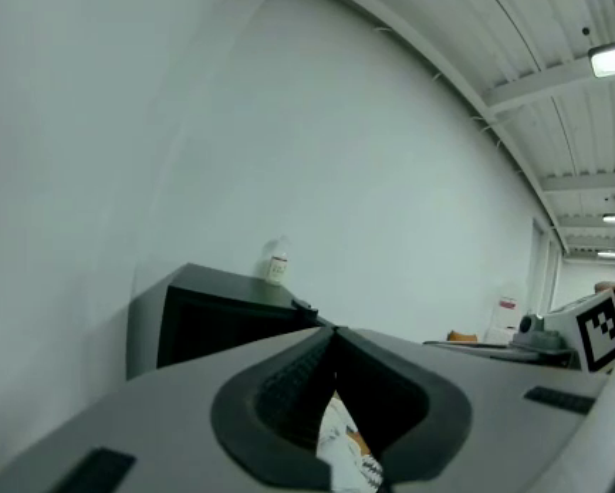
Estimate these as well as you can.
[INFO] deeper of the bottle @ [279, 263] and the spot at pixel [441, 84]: spot at pixel [441, 84]
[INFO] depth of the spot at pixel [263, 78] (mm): 807
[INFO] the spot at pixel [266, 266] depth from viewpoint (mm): 906
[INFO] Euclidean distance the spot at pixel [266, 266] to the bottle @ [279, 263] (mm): 82
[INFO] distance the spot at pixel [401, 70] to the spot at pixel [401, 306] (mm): 1565
